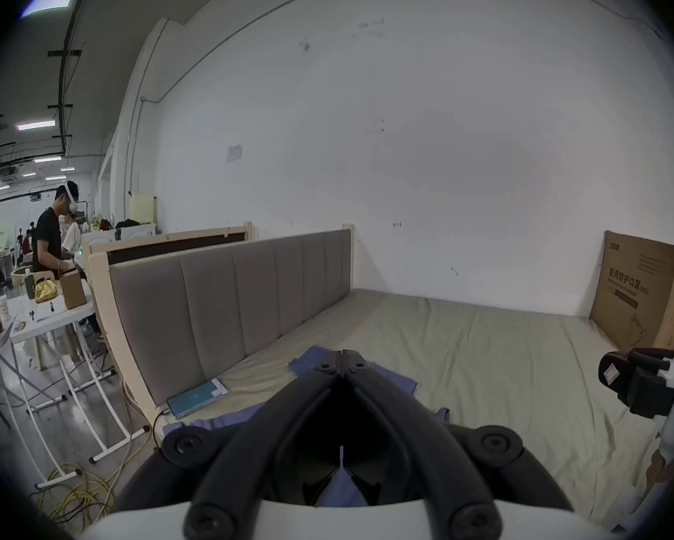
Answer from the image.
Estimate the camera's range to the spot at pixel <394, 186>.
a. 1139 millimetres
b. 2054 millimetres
a.
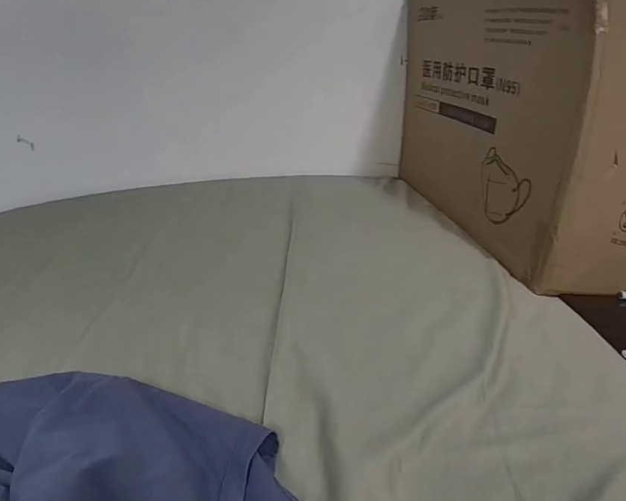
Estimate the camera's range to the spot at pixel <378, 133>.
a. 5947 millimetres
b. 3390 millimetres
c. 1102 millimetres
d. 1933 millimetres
c.
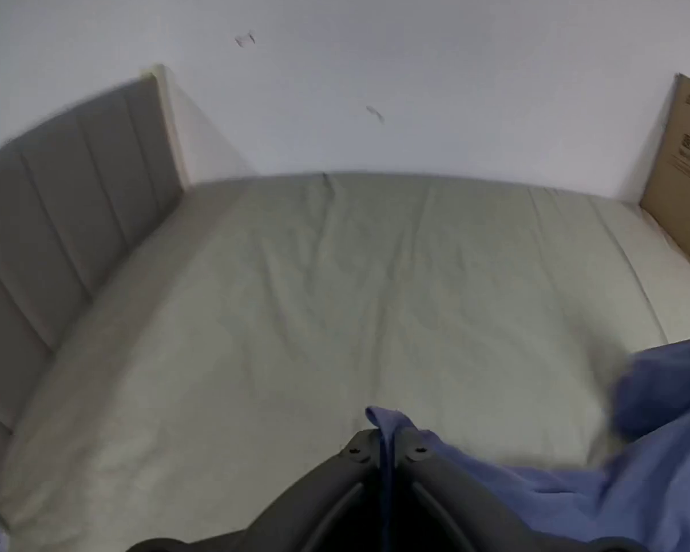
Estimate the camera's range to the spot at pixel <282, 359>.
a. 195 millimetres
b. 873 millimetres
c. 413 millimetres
c.
